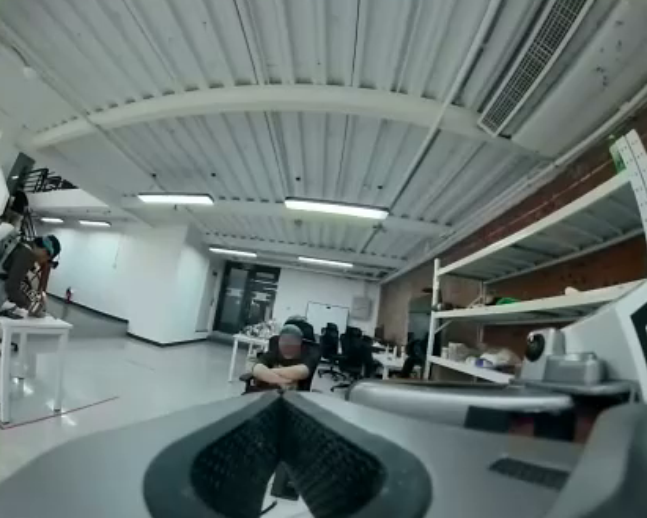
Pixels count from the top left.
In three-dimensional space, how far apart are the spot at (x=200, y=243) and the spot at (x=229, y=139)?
Approximately 144.6 inches.
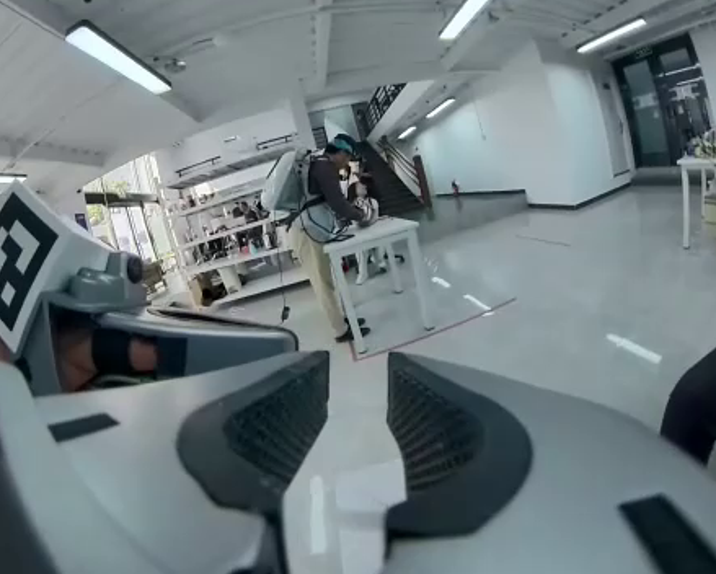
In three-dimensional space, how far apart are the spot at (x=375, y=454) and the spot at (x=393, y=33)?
Approximately 151.2 inches.
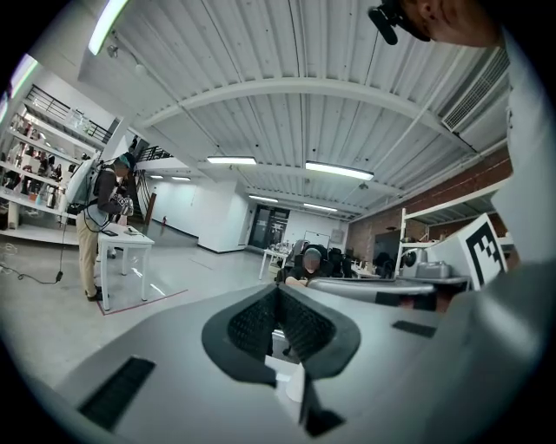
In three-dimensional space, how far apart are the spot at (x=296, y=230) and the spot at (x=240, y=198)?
Approximately 101.6 inches.
